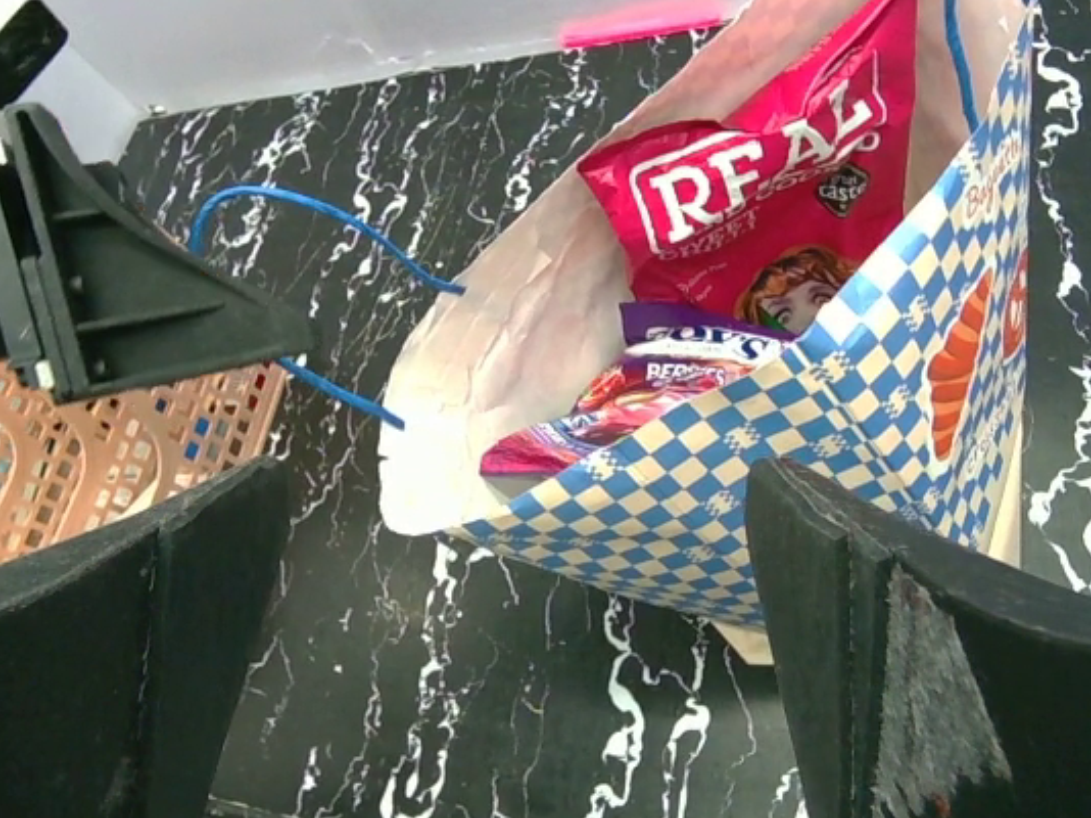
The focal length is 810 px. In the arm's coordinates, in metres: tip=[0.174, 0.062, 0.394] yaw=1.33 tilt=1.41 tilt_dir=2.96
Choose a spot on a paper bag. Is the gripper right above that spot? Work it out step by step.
Paper bag: pixel (897, 393)
Spot straight below the gripper: (772, 717)
Gap right in the picture ≈ 0.082 m
Gap up in the picture ≈ 0.072 m
Picture right, in the arm's axes = (cos(yaw), sin(yaw)) = (cos(1.33), sin(1.33)) = (0.238, 0.971)
Picture up, in the arm's axes = (-sin(yaw), cos(yaw)) = (-0.971, 0.238)
Move = gap right × picture right + gap up × picture up = 0.082 × (0.238, 0.971) + 0.072 × (-0.971, 0.238) = (-0.050, 0.097) m
Goal = tip + move = (0.174, 0.062) + (-0.050, 0.097) = (0.124, 0.159) m
Length of the move = √((-0.050)² + 0.097²) = 0.109 m
Lined up (within 0.02 m)? 0.109 ≥ 0.02, so no
